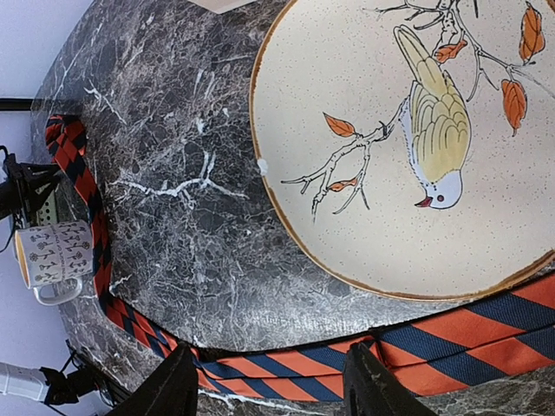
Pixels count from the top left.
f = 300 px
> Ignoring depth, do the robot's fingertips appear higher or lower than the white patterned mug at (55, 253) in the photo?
Lower
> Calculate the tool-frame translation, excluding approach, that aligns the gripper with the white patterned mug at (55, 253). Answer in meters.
0.299 meters left; 0.114 meters down
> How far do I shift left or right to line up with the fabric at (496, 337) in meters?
0.134 meters right
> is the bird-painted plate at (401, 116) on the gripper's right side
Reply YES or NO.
YES
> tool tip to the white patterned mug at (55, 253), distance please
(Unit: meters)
0.384 meters
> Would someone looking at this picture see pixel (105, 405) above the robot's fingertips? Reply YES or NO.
NO
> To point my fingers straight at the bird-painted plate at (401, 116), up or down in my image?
Up
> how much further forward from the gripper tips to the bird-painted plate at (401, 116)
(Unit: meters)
0.090 meters
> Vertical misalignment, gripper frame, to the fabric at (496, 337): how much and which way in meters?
0.037 meters down
